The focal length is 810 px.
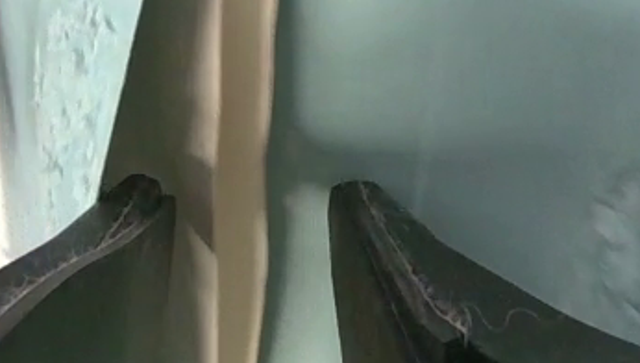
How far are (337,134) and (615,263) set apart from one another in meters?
0.051

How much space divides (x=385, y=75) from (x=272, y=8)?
0.023 meters

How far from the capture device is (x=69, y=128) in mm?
165

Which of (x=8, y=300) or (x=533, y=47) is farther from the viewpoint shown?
(x=533, y=47)

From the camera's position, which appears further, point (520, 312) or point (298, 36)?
point (298, 36)

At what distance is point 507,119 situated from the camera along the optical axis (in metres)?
0.130

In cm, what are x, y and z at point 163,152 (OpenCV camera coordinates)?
(-3.2, -0.6, 16.0)

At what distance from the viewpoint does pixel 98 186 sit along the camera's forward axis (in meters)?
0.162

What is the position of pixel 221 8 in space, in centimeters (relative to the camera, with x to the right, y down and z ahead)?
(-1.7, -3.0, 13.8)

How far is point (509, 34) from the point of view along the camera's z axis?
0.124m

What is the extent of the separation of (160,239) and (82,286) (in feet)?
0.147

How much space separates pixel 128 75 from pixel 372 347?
3.13 inches

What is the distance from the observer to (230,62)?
0.469 feet

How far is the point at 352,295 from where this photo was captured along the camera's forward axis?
129mm

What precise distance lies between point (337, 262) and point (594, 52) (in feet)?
0.182

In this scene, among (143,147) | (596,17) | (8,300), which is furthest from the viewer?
(143,147)

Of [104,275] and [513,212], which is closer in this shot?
[104,275]

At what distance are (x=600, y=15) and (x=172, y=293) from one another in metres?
0.102

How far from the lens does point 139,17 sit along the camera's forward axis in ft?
0.466

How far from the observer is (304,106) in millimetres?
148

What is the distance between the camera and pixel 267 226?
16.4 cm

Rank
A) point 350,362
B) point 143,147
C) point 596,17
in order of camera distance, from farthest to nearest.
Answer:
point 143,147, point 350,362, point 596,17

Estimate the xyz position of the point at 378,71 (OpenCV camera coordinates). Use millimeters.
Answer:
(10, -19, 138)
